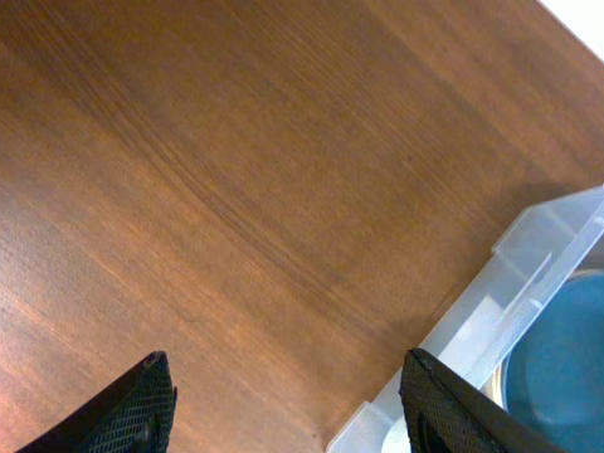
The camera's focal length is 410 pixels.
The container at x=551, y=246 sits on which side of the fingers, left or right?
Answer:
right
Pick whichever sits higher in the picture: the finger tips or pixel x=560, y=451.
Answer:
the finger tips
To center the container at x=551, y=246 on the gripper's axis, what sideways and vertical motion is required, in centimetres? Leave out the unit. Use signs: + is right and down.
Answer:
(21.4, 8.8)
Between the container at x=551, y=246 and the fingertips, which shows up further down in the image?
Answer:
the fingertips
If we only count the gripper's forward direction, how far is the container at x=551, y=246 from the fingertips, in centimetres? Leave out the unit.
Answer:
22.2
